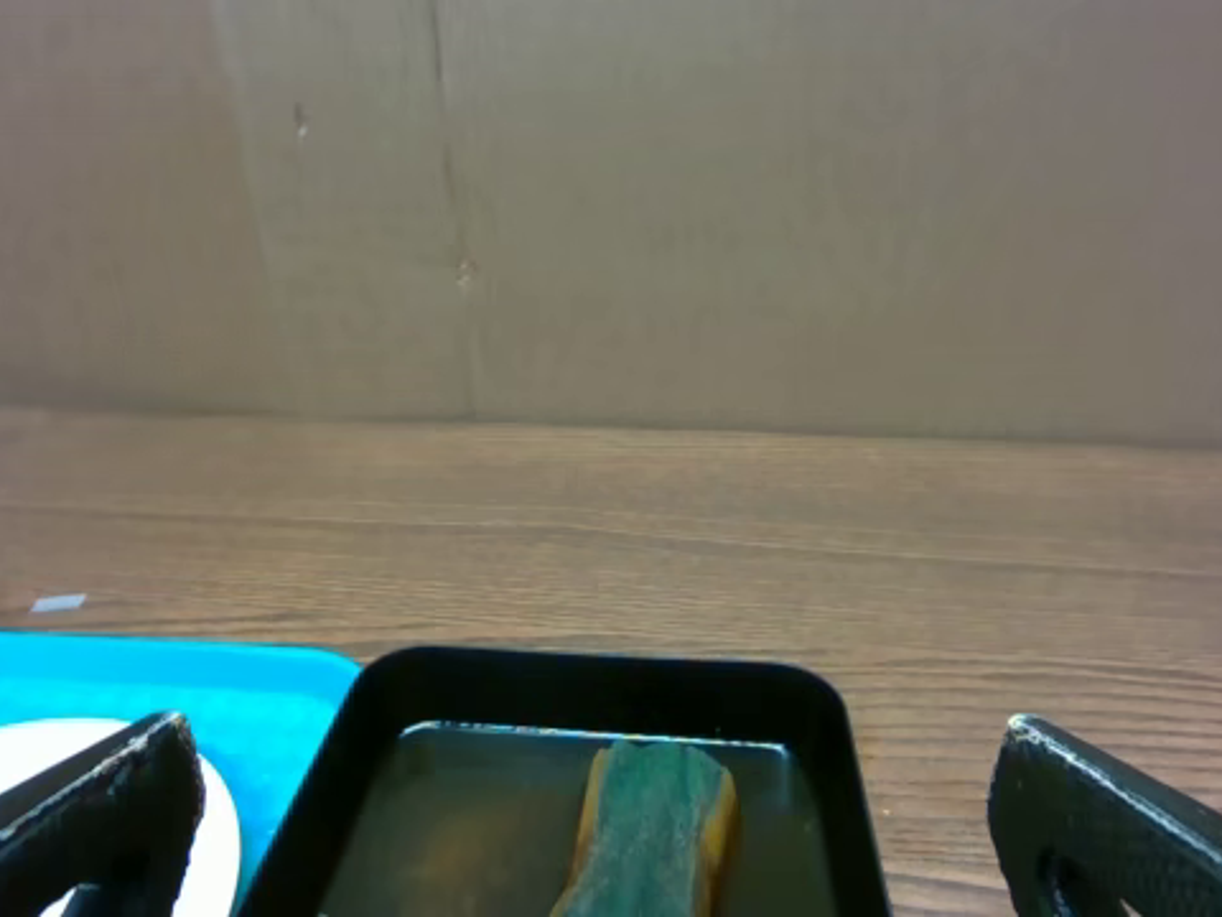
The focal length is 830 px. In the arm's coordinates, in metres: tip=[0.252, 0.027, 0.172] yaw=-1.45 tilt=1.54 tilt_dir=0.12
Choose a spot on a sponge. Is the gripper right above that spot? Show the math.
Sponge: pixel (658, 806)
Going straight down, the gripper lands: below the picture
Error right in the picture ≈ 0.019 m
Error up in the picture ≈ 0.126 m
Picture right, in the arm's axes = (cos(yaw), sin(yaw)) = (cos(-1.45), sin(-1.45)) = (0.121, -0.993)
Picture up, in the arm's axes = (-sin(yaw), cos(yaw)) = (0.993, 0.121)
Move = error right × picture right + error up × picture up = 0.019 × (0.121, -0.993) + 0.126 × (0.993, 0.121) = (0.127, -0.004) m
Target = tip + move = (0.252, 0.027) + (0.127, -0.004) = (0.379, 0.023) m
Distance to move = √(0.127² + (-0.004)²) = 0.127 m
Lined up (within 0.02 m)? 0.127 ≥ 0.02, so no
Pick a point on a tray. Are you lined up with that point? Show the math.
Tray: pixel (436, 806)
Going straight down, the gripper lands: below the picture
Error right in the picture ≈ -0.061 m
Error up in the picture ≈ 0.149 m
Picture right, in the arm's axes = (cos(yaw), sin(yaw)) = (cos(-1.45), sin(-1.45)) = (0.121, -0.993)
Picture up, in the arm's axes = (-sin(yaw), cos(yaw)) = (0.993, 0.121)
Move = error right × picture right + error up × picture up = -0.061 × (0.121, -0.993) + 0.149 × (0.993, 0.121) = (0.141, 0.079) m
Target = tip + move = (0.252, 0.027) + (0.141, 0.079) = (0.393, 0.106) m
Distance to move = √(0.141² + 0.079²) = 0.162 m
Lined up (within 0.02 m)? 0.162 ≥ 0.02, so no
